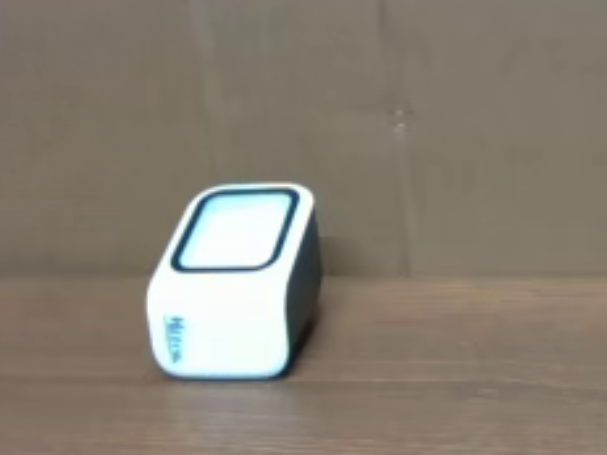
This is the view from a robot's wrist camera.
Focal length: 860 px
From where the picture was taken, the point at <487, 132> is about 61.4cm away.
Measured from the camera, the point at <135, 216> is 74.1cm away.
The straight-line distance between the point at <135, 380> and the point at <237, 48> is 25.5cm.
